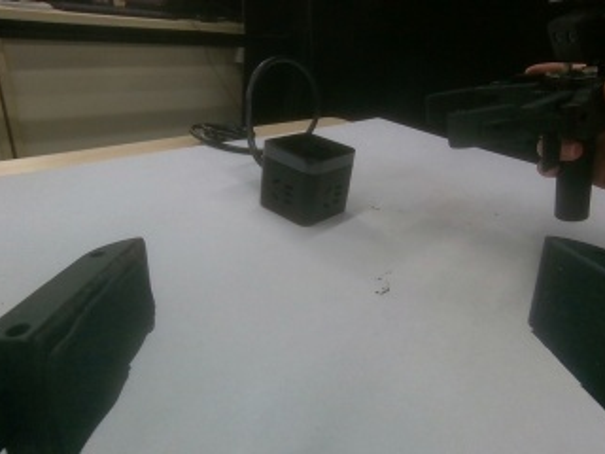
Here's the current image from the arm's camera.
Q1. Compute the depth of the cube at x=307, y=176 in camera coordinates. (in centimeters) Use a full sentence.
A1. In this image, the depth of the cube at x=307, y=176 is roughly 31.4cm.

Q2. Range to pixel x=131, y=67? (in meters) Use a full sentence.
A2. The estimated depth of pixel x=131, y=67 from the camera is 1.480m.

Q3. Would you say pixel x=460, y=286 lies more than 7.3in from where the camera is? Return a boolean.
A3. true

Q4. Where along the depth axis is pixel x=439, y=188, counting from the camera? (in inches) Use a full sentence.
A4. The camera sees pixel x=439, y=188 at a depth of 17.8in.

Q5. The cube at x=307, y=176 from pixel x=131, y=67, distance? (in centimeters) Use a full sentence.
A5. The real-world distance between the cube at x=307, y=176 and pixel x=131, y=67 is approximately 143.0cm.

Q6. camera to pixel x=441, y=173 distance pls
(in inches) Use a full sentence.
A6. The estimated depth of pixel x=441, y=173 from the camera is 19.6in.

